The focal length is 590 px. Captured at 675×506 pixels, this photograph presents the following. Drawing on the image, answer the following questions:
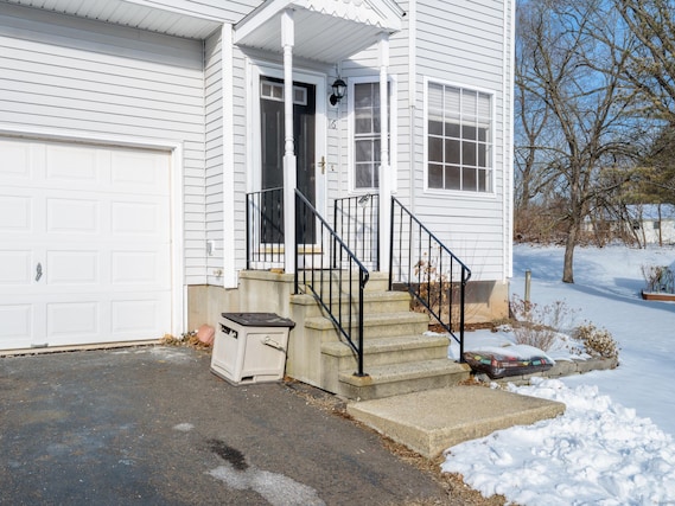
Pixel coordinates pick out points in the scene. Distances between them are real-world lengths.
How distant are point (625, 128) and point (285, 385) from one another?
14.8 metres

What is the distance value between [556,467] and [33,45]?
5760 mm

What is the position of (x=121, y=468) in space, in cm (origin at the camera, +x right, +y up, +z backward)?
(-116, -116, -312)

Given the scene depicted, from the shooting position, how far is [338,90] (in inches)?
273

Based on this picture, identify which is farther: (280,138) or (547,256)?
(547,256)

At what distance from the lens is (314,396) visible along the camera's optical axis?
4.54m

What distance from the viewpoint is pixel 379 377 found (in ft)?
14.4

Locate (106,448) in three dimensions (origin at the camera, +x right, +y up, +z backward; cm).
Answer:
(-134, -113, -337)

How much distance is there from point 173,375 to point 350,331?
1592mm

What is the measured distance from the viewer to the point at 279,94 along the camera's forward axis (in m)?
6.57

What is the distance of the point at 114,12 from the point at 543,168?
14209 millimetres

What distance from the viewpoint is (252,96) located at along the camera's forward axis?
6287 millimetres

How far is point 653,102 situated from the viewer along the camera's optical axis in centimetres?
1142

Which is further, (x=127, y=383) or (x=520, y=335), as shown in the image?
(x=520, y=335)

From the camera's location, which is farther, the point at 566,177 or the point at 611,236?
the point at 611,236

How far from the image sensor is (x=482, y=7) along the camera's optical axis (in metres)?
7.95

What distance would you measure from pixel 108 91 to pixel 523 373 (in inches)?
193

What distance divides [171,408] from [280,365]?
3.56ft

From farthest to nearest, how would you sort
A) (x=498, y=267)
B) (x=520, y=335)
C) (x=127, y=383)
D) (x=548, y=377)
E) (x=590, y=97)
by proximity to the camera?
1. (x=590, y=97)
2. (x=498, y=267)
3. (x=520, y=335)
4. (x=548, y=377)
5. (x=127, y=383)

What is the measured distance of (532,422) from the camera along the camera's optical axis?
4.09 metres

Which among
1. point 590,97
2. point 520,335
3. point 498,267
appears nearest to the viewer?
point 520,335

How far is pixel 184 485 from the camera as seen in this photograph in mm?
2995

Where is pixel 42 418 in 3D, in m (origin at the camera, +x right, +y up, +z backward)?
(-1.93, -1.08, -3.79)
